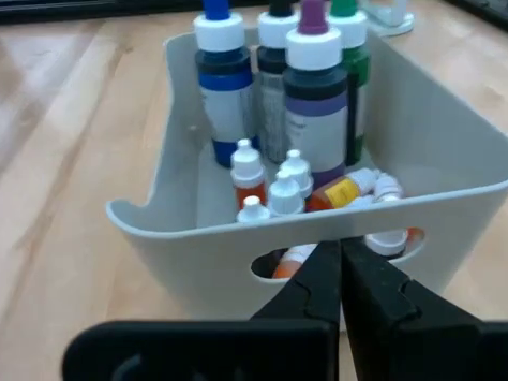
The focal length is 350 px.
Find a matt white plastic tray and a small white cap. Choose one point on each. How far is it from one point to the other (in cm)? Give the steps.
Matt white plastic tray: pixel (454, 160), depth ≈ 15.4 cm
Small white cap: pixel (285, 200), depth ≈ 15.9 cm
Gap in the image plane ≈ 7.8 cm
Depth gap = 15.9 - 15.4 = 0.5 cm
Total distance = sqrt(gap in the image plane^2 + depth gap^2) = sqrt(7.8^2 + 0.5^2) = 7.8 cm
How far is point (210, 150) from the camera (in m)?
0.262
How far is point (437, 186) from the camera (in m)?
0.168
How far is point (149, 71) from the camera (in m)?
0.393
